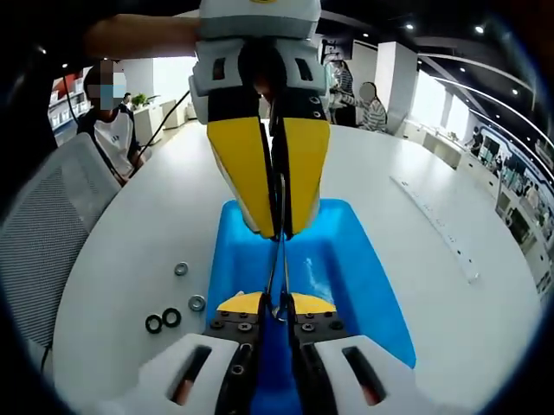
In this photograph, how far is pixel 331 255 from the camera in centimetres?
18.3

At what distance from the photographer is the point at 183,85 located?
3.054m

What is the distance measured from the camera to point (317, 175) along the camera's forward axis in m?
0.067

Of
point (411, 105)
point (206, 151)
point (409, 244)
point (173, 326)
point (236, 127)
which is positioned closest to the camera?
point (236, 127)

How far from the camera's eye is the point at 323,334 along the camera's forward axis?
0.063m

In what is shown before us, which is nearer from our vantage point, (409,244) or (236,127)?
(236,127)

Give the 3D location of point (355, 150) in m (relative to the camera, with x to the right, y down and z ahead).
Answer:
(0.219, -0.176, 0.470)

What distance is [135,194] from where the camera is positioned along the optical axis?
0.252 metres

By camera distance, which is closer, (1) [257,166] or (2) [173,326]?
(1) [257,166]

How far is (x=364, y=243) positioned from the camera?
0.456ft

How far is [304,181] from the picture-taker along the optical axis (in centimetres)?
6.6

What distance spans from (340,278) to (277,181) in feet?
0.433

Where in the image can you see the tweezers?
(279, 259)

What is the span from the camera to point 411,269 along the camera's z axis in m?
0.172

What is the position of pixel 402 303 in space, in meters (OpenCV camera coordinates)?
(0.127, 0.095, 0.139)

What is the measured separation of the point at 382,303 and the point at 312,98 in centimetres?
13.7

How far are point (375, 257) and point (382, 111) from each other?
6.918 ft

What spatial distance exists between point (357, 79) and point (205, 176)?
4333 millimetres
